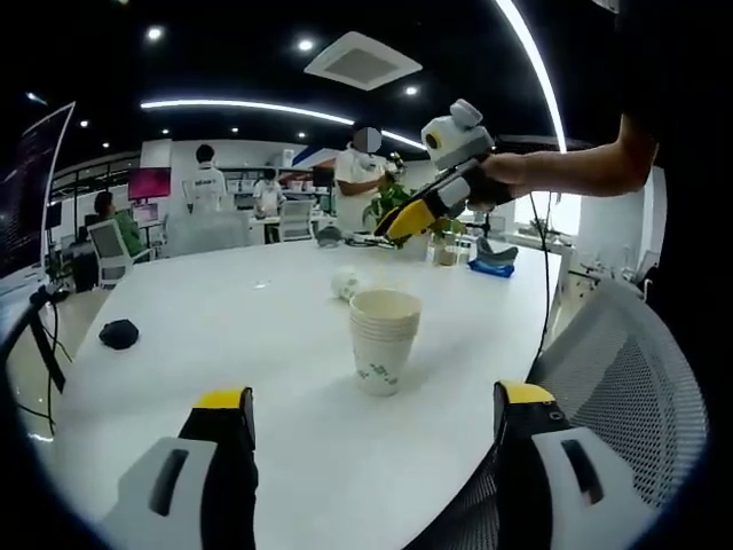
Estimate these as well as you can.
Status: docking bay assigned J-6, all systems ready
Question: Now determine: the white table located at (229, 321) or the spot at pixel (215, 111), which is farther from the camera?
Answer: the spot at pixel (215, 111)

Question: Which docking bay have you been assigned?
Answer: The assigned docking bay is J-6.

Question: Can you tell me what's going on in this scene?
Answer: A white table in a bright office holds a stack of paper cups, with a few other small items around it. An arm reaches in from the right holding a gripper device with yellow tips. Several people are standing or sitting in the background near desks and screens.

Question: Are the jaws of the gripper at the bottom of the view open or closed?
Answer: The jaws are open, spread well apart.

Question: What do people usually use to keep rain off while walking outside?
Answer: An umbrella or a raincoat.

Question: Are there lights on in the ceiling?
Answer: Yes, several are lit.

